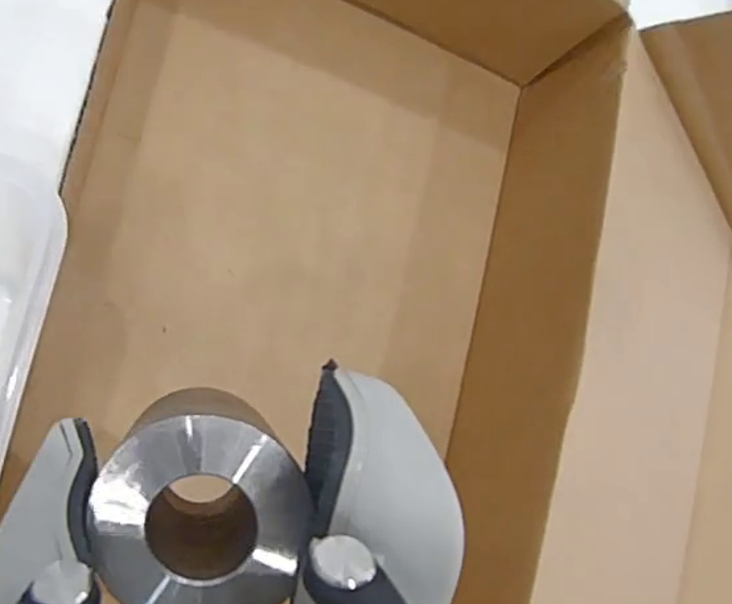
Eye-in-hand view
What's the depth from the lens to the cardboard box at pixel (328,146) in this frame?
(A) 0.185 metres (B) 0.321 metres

(B)

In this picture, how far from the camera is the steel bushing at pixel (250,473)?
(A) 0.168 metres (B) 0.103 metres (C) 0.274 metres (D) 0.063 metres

(B)

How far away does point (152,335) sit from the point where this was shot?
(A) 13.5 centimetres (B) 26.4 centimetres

(B)

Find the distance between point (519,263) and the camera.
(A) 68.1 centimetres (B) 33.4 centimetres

(B)

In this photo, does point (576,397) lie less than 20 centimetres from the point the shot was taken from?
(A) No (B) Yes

(A)

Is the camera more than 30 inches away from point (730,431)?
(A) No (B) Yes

(A)

